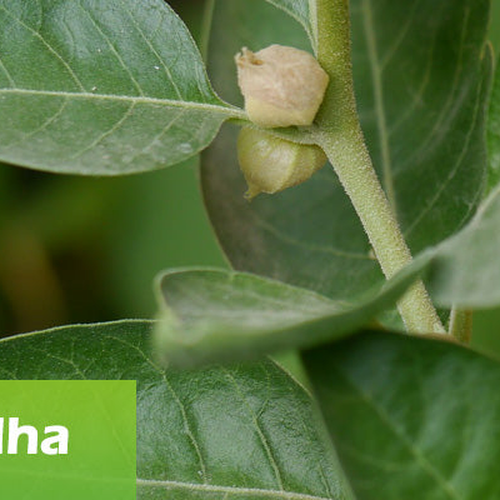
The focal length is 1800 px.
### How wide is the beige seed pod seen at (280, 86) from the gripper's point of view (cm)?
I'd estimate 1.2 cm.

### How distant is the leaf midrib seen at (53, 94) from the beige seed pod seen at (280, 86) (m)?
Best guess: 0.032 m.

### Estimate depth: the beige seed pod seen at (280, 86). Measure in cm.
23.8 cm from the camera.

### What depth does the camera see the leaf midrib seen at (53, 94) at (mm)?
Somewhere near 245 mm.

